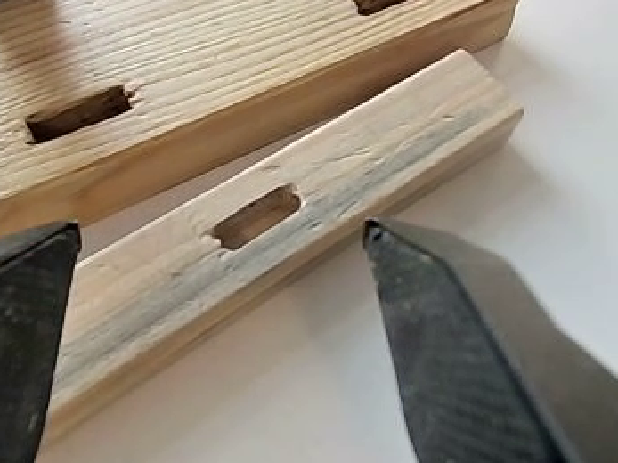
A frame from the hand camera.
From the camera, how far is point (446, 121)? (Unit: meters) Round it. 0.18 m.
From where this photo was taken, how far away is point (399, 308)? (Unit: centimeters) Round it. 9 cm.
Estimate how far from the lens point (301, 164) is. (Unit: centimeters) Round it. 16 cm.
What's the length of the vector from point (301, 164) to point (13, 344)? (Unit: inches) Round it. 4 in.
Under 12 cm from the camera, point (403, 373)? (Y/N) Y.
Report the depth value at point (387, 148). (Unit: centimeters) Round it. 17 cm.
